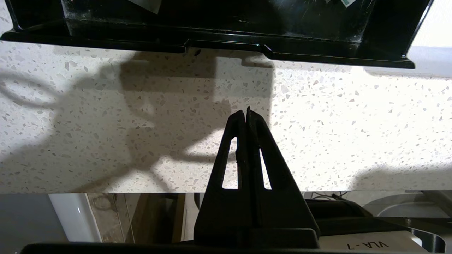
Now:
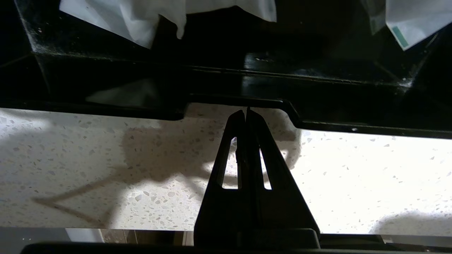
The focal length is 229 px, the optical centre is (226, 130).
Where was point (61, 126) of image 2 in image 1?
[80, 88]
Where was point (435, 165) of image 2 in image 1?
[395, 119]
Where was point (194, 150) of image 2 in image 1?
[191, 108]
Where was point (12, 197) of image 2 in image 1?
[32, 161]
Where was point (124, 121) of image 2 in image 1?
[133, 82]
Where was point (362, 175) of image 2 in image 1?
[335, 129]
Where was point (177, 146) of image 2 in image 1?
[178, 105]
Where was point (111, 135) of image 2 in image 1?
[122, 96]
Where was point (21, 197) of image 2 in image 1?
[39, 160]
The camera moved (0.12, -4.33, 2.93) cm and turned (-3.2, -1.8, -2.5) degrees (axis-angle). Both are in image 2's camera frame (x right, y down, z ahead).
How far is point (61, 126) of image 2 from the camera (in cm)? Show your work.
In image 1: (80, 88)
Lens distortion: small
With the camera's turn undone = (80, 88) rotated by (3.2, 1.8, 2.5) degrees = (90, 69)
Shift in y = 69 − 126 = -57 px
Pixels from centre = 69 − 130 = -61 px
Depth = (focal length × move down − pixels from centre × move ahead) ÷ shift = (229 × (-4.33) − (-61) × 2.93) ÷ (-57) = (-991.57 − (-178.73)) ÷ (-57) = -812.84 ÷ (-57) = 14.3 cm
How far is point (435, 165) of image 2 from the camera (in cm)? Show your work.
In image 1: (395, 119)
Lens distortion: small
With the camera's turn undone = (395, 119) rotated by (3.2, 1.8, 2.5) degrees = (408, 113)
Shift in y = 113 − 165 = -52 px
Pixels from centre = 113 − 130 = -17 px
Depth = (focal length × move down − pixels from centre × move ahead) ÷ shift = (229 × (-4.33) − (-17) × 2.93) ÷ (-52) = (-991.57 − (-49.81)) ÷ (-52) = -941.76 ÷ (-52) = 18.1 cm
